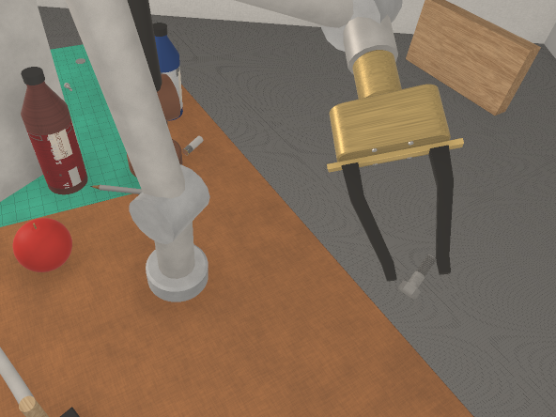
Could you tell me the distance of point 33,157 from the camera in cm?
75.2

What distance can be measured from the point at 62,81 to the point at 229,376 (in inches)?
31.06

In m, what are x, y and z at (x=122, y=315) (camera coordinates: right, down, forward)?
(-0.218, 0.150, 0.616)

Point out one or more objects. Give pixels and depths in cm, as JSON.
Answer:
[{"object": "bottle", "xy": [52, 134], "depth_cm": 66.9}, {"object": "pen", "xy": [118, 189], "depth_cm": 76.9}, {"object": "bolt", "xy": [417, 277], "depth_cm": 41.8}]

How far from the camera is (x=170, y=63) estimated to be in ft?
2.764

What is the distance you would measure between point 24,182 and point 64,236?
208mm

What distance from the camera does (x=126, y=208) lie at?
753 millimetres

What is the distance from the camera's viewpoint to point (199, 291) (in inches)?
25.44

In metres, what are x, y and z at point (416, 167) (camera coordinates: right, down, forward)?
(0.649, -0.192, 2.187)

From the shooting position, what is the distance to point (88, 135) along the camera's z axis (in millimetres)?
874

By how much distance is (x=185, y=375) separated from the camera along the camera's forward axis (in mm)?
569

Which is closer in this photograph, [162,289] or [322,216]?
[162,289]

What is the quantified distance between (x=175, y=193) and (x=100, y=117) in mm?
501

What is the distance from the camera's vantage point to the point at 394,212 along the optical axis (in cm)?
196.6

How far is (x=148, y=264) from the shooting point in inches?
25.10

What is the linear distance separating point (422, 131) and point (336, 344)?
0.322m
